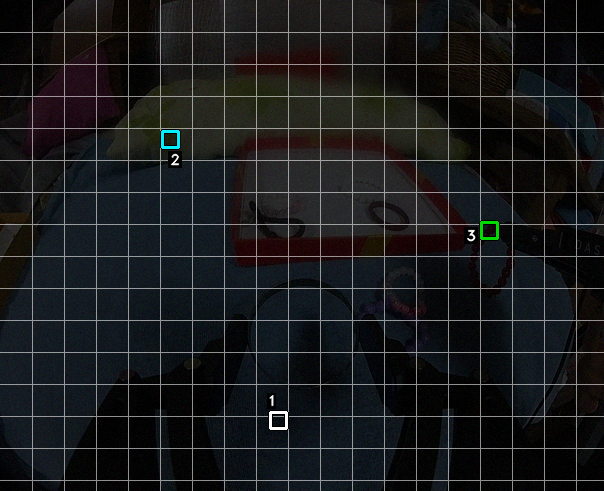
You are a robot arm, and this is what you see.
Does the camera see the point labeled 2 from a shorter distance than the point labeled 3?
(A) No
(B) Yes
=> (A) No
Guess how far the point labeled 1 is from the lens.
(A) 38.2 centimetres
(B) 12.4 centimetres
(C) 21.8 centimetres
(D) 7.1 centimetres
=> (B) 12.4 centimetres
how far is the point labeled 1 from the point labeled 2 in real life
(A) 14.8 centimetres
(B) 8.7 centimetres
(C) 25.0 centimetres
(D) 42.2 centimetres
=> (D) 42.2 centimetres
